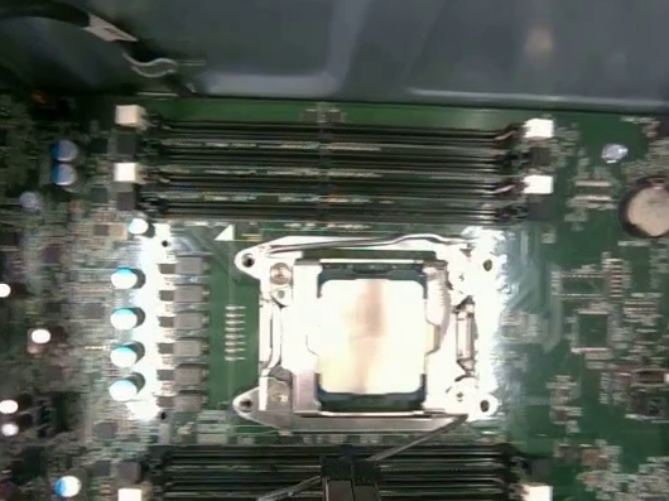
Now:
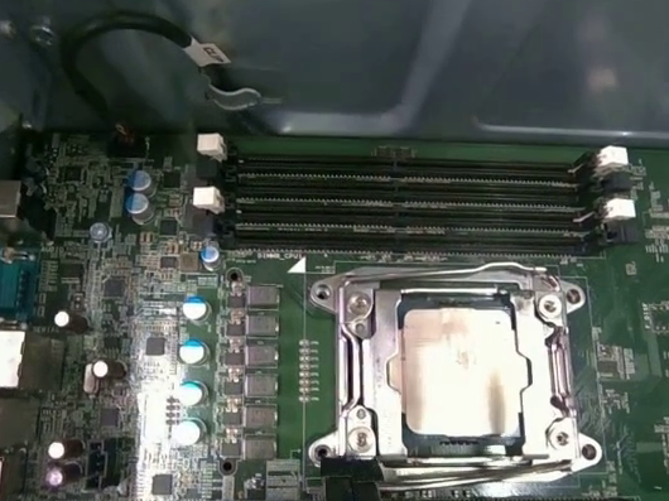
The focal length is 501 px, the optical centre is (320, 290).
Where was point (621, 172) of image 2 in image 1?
[541, 147]
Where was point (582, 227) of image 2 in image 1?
[503, 197]
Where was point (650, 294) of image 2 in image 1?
[562, 262]
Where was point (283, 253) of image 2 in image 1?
[210, 220]
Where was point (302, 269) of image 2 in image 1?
[228, 237]
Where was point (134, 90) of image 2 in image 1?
[45, 60]
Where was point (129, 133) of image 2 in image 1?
[48, 101]
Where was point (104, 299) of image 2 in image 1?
[41, 266]
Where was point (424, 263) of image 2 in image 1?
[347, 231]
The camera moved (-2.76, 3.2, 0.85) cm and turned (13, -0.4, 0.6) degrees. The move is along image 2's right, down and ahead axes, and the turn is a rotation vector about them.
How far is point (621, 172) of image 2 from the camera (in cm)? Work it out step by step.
Match in image 1: (541, 147)
Lens distortion: small
Without the rotation = (541, 147) rotated by (-13, 0.4, -0.6) degrees = (536, 262)
Disparity in y = 262 - 172 = 90 px
Pixels from centre = 262 - 290 = -28 px
Depth = (focal length × move down - pixels from centre × move ahead) / disparity = (501 × 3.2 - (-28) × 0.85) / 90 = (1603.2 - (-23.8)) / 90 = 1627 / 90 = 18.1 cm
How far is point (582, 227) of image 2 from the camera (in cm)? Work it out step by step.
Match in image 1: (503, 197)
Lens distortion: small
Without the rotation = (503, 197) rotated by (-13, 0.4, -0.6) degrees = (504, 310)
Disparity in y = 310 - 227 = 83 px
Pixels from centre = 310 - 290 = 20 px
Depth = (focal length × move down - pixels from centre × move ahead) / disparity = (501 × 3.2 - 20 × 0.85) / 83 = (1603.2 - 17) / 83 = 1586.2 / 83 = 19.1 cm
